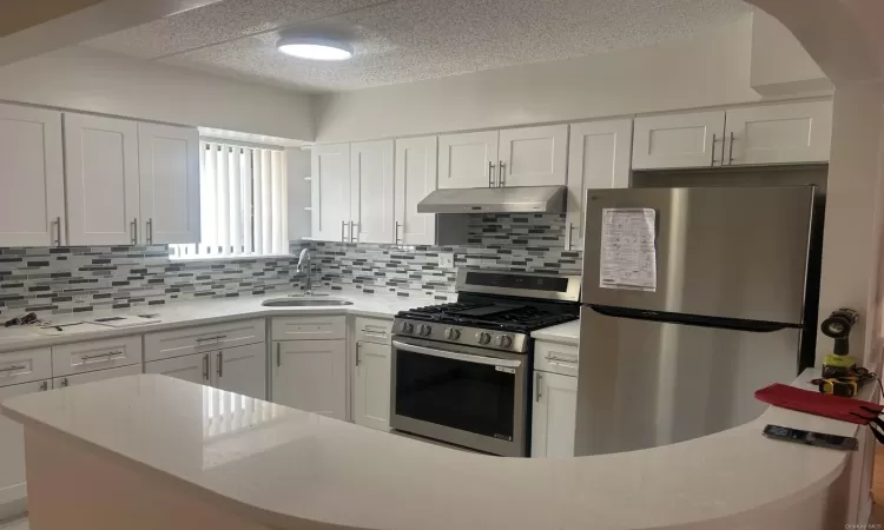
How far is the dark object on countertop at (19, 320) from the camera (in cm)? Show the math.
Edges: (4, 324), (39, 319)
Real size ≈ 18.3 cm
Size in the image = sqrt((39 - 4)^2 + (324 - 319)^2) = 35 px
Focal length ≈ 610 px
Distance = focal length * real size / size in the image = 610 * 18.3 / 35 = 318.9 cm
